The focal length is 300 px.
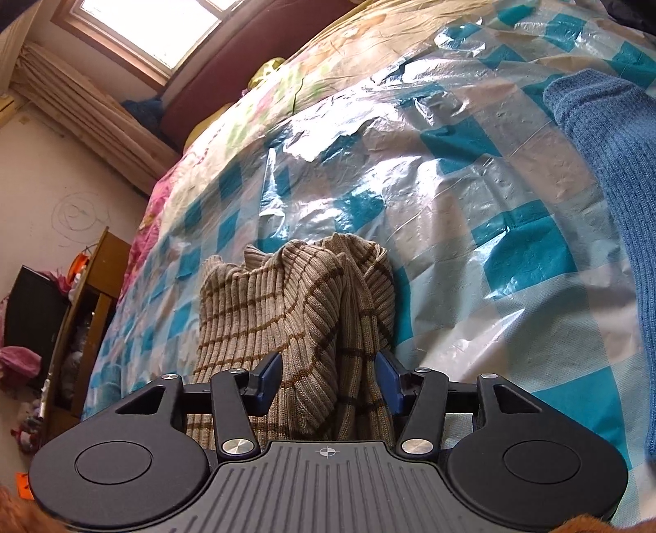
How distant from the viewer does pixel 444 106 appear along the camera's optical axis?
24.3 cm

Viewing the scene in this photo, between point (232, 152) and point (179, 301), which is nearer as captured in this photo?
point (179, 301)

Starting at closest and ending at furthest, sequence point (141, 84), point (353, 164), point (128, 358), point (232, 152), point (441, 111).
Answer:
point (441, 111) → point (353, 164) → point (128, 358) → point (232, 152) → point (141, 84)

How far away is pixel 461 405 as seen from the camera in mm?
82

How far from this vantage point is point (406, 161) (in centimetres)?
25.1

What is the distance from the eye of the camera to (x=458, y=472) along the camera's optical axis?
46mm

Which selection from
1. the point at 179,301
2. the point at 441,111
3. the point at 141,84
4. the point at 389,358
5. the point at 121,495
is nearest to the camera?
the point at 121,495

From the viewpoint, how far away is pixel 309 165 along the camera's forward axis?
1.164 ft

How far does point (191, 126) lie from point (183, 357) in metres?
2.210

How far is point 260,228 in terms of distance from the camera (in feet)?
1.169

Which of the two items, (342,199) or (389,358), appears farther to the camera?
(342,199)

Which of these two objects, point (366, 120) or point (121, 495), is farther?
point (366, 120)

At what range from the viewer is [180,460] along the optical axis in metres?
0.048

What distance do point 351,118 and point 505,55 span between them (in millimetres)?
210

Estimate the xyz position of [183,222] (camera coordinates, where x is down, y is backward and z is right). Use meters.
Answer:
(-0.124, -0.566, -0.295)

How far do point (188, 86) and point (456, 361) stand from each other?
243.1cm

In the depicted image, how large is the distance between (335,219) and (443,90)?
18.1 centimetres

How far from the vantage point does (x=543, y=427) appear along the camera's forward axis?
54mm

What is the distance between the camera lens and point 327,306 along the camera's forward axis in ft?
0.629

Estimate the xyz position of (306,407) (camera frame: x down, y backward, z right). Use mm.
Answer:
(67, -156, -12)

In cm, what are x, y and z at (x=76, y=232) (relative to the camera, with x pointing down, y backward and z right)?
(-36.9, -164.3, -182.9)

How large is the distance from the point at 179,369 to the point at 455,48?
1.844 feet

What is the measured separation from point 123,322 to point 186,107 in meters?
1.891
